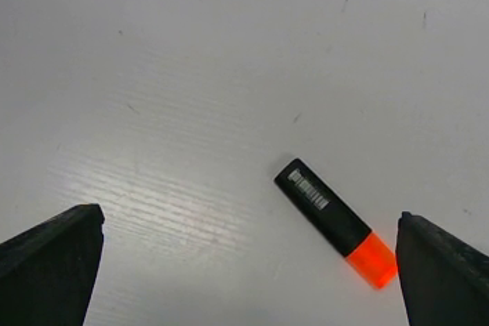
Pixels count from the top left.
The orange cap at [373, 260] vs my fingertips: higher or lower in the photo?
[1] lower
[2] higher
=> [1] lower
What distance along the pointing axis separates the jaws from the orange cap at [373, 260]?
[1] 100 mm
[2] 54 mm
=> [1] 100 mm
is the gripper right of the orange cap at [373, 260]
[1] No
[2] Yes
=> [1] No
